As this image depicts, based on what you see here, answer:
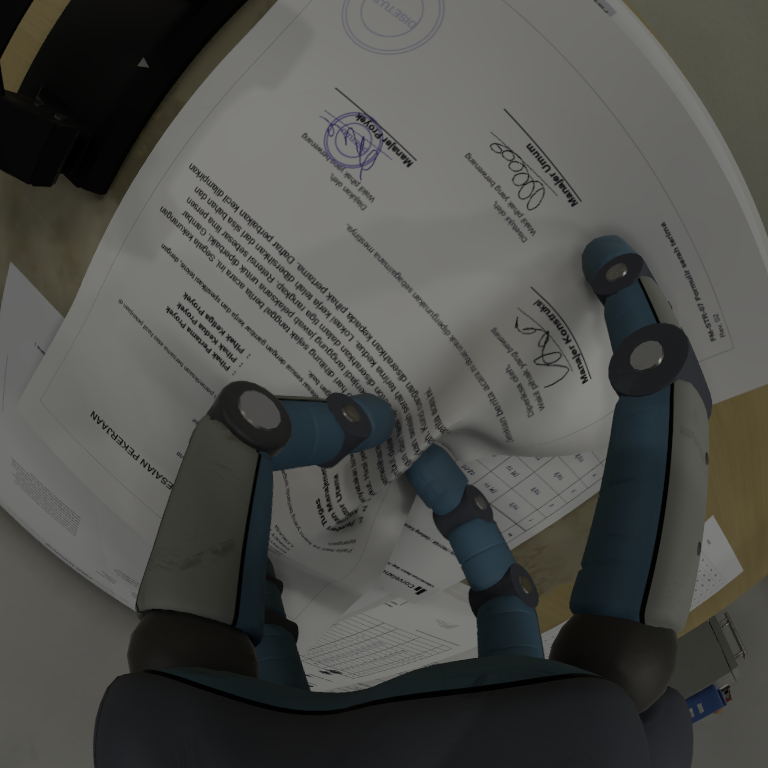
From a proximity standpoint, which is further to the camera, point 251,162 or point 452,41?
point 251,162

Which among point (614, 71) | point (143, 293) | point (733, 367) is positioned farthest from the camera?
point (143, 293)

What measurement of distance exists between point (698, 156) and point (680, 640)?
3.095 feet

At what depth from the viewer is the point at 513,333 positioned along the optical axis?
114 millimetres

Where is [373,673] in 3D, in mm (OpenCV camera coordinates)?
(-11, 300, 312)

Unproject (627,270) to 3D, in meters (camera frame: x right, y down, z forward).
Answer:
(0.060, -0.028, 0.077)

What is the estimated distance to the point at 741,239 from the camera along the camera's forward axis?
0.234 feet

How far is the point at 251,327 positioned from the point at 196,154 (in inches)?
2.82

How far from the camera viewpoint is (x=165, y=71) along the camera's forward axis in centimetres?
8.7

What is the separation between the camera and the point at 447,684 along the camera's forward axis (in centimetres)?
2.5

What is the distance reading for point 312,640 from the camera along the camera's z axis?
0.17m

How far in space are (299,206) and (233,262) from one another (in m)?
0.03

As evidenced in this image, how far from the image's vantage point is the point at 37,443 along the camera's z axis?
183 mm

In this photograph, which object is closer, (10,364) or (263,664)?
(263,664)

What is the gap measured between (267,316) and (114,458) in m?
0.11

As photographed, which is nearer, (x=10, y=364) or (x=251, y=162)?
(x=251, y=162)

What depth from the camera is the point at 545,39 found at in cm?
7.0

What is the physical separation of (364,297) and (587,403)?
0.276ft

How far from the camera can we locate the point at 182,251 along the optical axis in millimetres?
127

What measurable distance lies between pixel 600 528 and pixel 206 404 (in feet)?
0.51

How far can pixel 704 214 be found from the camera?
76mm

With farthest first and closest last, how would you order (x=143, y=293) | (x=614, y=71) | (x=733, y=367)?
(x=143, y=293), (x=733, y=367), (x=614, y=71)

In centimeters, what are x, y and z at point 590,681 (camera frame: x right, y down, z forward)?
(1.8, 2.6, 2.2)
